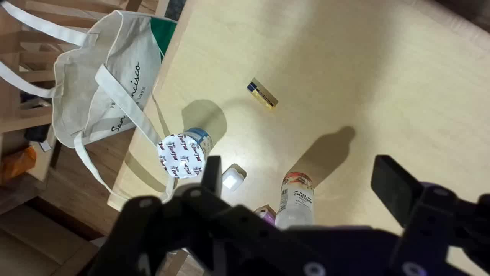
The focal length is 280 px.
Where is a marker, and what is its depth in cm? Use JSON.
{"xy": [262, 96], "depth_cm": 54.5}
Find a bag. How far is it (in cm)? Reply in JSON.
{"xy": [134, 50], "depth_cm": 61.6}
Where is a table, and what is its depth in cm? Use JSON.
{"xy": [421, 96], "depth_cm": 50.1}
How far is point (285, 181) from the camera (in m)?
0.568
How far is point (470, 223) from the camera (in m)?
0.111
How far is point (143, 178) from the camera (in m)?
0.695
